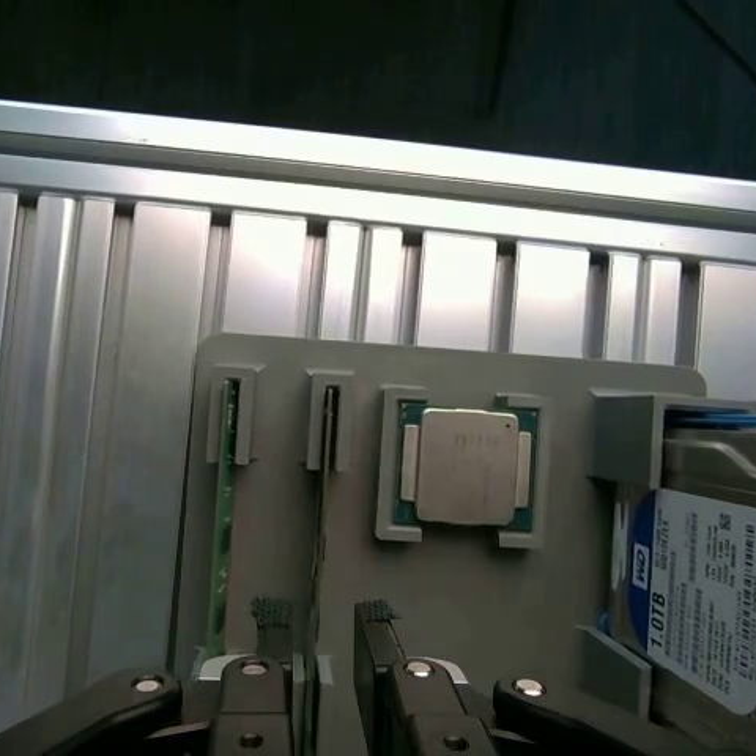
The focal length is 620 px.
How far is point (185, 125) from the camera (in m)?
0.256
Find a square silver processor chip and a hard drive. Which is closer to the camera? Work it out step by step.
Square silver processor chip: at (468, 452), depth: about 23.3 cm
Hard drive: at (706, 544), depth: about 18.9 cm
Compare the depths: 18.9 < 23.3
Closer: hard drive
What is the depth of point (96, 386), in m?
0.251
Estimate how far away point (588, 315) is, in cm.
26.2
